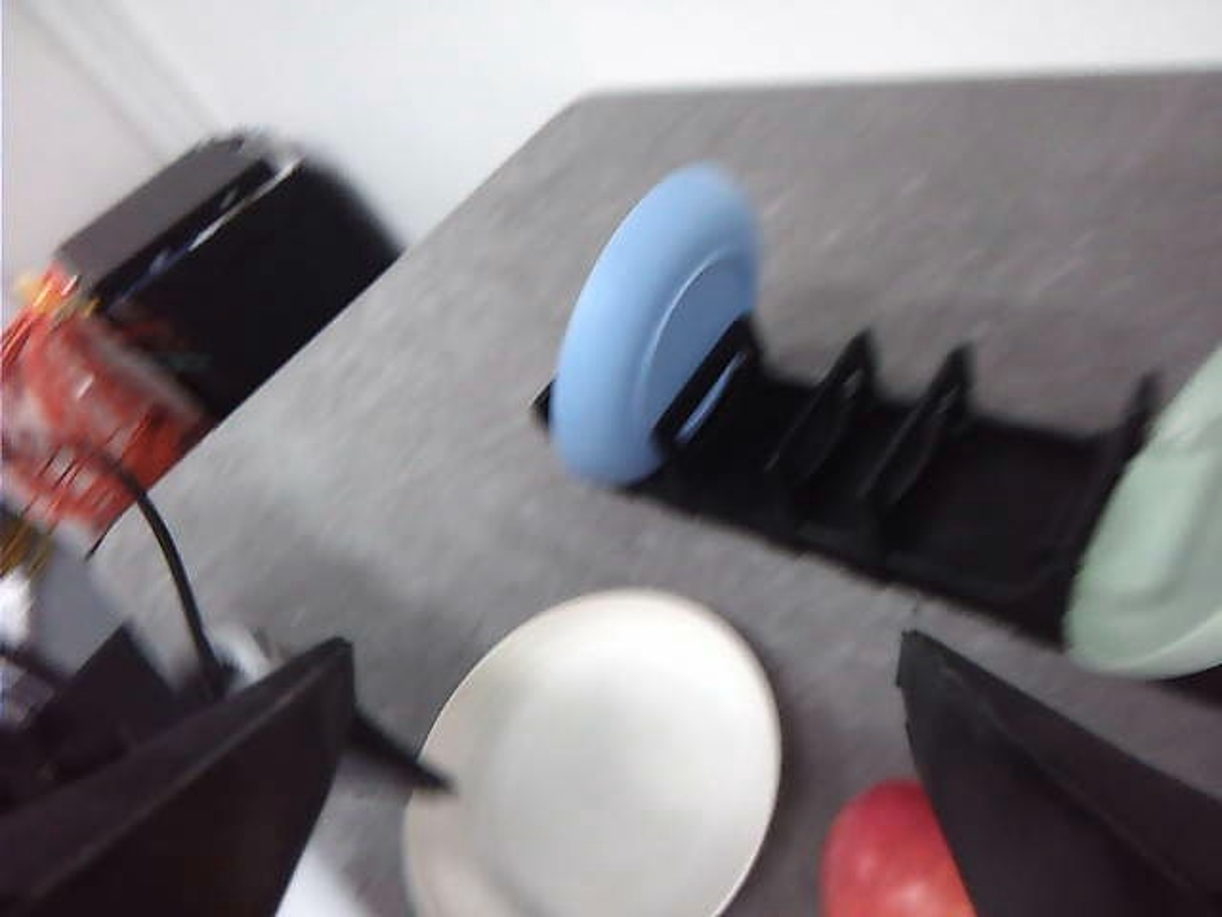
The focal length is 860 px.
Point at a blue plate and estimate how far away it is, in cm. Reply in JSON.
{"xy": [673, 277], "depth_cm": 44.0}
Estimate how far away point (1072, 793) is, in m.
0.084
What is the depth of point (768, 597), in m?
0.480
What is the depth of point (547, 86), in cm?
112.2
